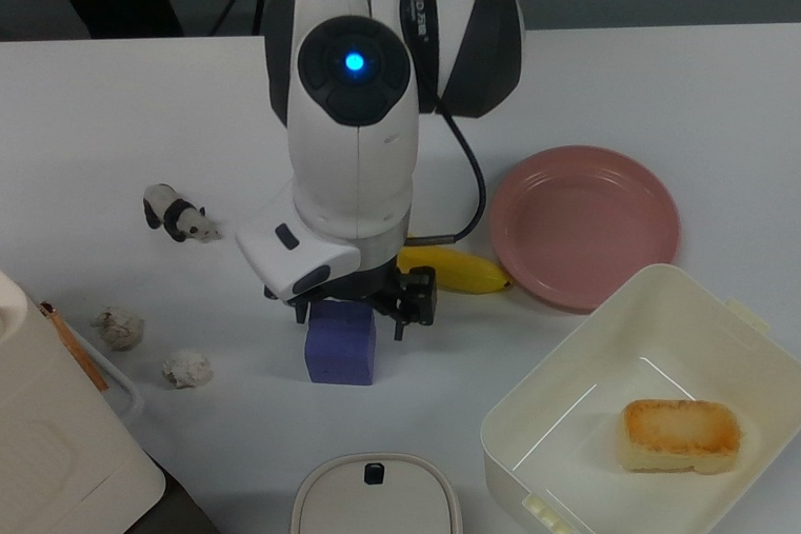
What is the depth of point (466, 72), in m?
0.648
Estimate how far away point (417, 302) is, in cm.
80.6
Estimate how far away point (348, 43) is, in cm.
57.0
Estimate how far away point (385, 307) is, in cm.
81.4
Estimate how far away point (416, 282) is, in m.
0.794
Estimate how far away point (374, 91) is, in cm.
56.5
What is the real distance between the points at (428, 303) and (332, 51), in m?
0.278
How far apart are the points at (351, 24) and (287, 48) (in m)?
0.065
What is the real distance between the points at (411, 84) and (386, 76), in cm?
1.7
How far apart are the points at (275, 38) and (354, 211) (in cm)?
12.5
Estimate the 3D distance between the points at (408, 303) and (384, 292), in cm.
4.6
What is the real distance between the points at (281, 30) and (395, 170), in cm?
12.5
